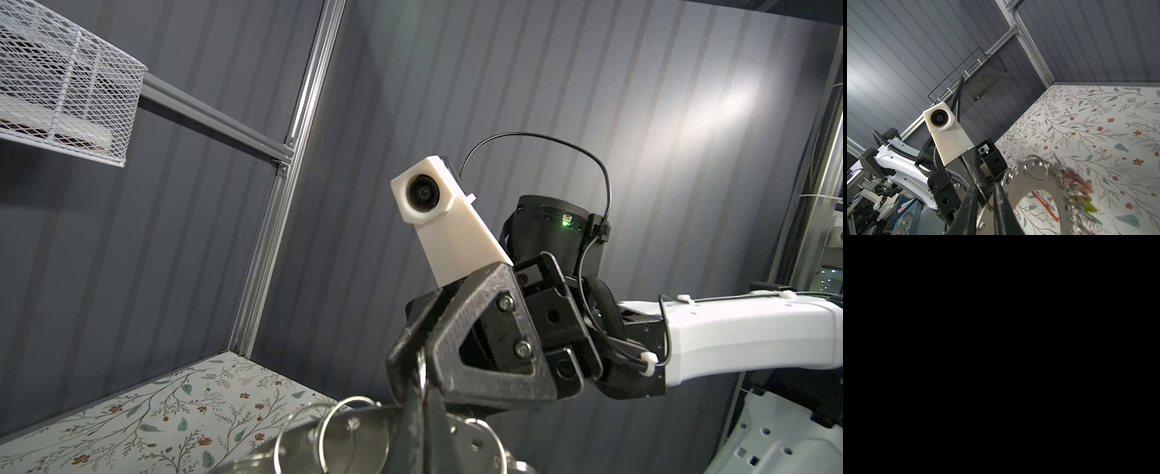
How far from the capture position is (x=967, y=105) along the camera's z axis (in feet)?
2.030

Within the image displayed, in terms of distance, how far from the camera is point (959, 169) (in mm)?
135

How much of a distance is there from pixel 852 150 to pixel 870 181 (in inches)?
11.02

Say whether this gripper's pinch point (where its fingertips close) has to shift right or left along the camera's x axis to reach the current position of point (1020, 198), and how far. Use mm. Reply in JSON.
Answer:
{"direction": "right", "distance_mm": 27}

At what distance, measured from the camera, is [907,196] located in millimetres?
856

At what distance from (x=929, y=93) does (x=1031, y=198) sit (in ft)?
2.063

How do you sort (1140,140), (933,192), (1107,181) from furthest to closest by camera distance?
(1140,140) → (1107,181) → (933,192)

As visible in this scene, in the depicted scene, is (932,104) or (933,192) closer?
(933,192)

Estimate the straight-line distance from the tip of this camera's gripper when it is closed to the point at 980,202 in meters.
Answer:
0.012

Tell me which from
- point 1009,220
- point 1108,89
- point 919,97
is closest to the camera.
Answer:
point 1009,220

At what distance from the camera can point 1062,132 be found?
542mm

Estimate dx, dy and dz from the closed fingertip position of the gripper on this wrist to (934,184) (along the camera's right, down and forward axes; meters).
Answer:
(-0.070, 0.028, 0.059)

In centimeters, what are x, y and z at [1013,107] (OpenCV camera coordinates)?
(5.5, -6.2, 85.1)

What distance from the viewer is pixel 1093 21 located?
0.485 m

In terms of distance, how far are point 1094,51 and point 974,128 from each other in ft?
2.122

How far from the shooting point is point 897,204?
84.7 centimetres

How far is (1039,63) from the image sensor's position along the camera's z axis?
82.7 cm

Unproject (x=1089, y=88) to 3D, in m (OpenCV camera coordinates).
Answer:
(0.360, -0.118, 0.620)

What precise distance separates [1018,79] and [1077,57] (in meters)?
0.302

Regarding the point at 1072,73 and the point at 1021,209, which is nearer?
the point at 1021,209

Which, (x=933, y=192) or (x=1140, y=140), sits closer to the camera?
(x=933, y=192)

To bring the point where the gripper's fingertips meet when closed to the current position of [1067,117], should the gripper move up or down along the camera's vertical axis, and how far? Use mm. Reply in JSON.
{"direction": "up", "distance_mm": 51}

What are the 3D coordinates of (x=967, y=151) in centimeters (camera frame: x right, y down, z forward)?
(-4.8, 4.1, 16.8)

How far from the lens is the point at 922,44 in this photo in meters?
0.586

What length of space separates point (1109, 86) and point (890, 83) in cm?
95.4

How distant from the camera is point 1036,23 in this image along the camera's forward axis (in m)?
0.656

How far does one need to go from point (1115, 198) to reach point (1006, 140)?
459 millimetres
